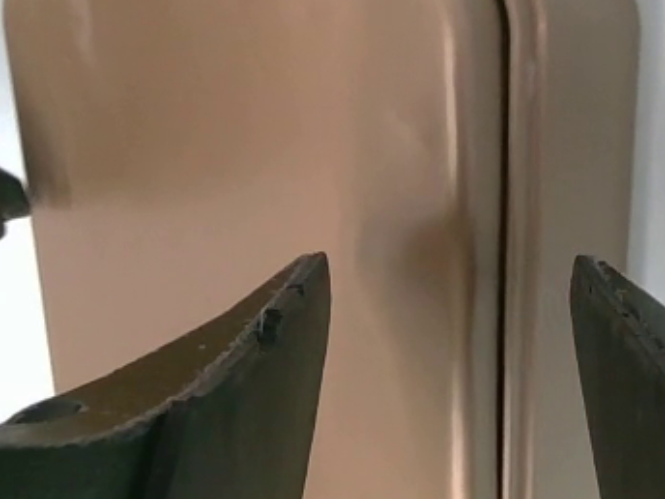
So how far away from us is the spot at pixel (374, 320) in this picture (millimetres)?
157mm, roughly.
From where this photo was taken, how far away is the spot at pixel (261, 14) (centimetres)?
16.2cm, roughly.
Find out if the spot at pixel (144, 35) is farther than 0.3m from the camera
no
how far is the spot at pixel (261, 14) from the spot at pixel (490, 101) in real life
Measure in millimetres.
It comes to 56mm.
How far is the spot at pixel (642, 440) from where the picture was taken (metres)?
0.090m.
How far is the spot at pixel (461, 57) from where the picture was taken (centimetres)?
Roughly 12.8cm from the viewpoint.
